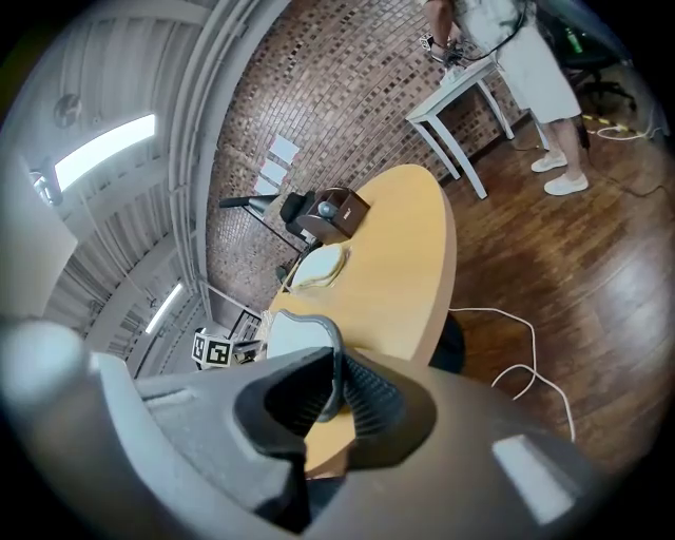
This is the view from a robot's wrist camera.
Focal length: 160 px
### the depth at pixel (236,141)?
about 135.6 centimetres

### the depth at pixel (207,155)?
about 145.9 centimetres

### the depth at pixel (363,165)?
about 140.5 centimetres

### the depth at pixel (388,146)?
about 122.7 centimetres

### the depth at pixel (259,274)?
about 305.5 centimetres

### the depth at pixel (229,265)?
about 305.4 centimetres

